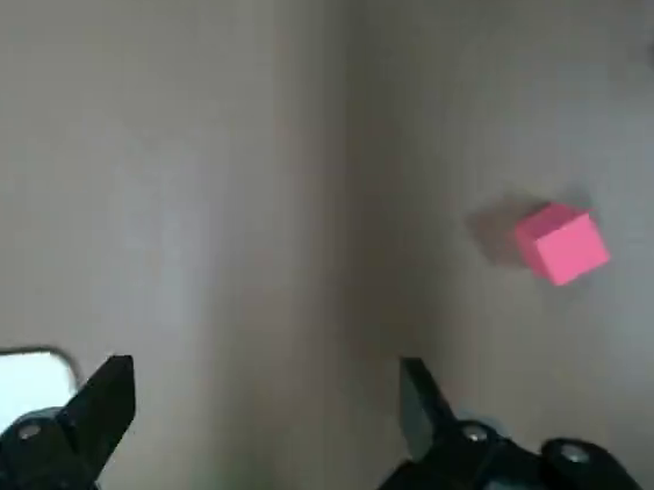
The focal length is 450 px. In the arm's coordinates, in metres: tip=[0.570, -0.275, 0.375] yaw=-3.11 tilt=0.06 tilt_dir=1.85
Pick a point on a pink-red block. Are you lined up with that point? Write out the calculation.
Pink-red block: pixel (561, 243)
Where the gripper would land: (287, 202)
Offset right in the image ≈ 0.285 m
Offset up in the image ≈ -0.035 m
Image right, in the arm's axes = (cos(yaw), sin(yaw)) = (cos(-3.11), sin(-3.11)) = (-1.000, -0.032)
Image up, in the arm's axes = (-sin(yaw), cos(yaw)) = (0.032, -1.000)
Move = offset right * image right + offset up * image up = 0.285 * (-1.000, -0.032) + (-0.035) * (0.032, -1.000) = (-0.286, 0.026) m
New position = tip + move = (0.570, -0.275) + (-0.286, 0.026) = (0.284, -0.249) m
Length of the move = sqrt((-0.286)^2 + 0.026^2) = 0.287 m
Lined up (within 0.02 m)? 0.287 >= 0.02, so no
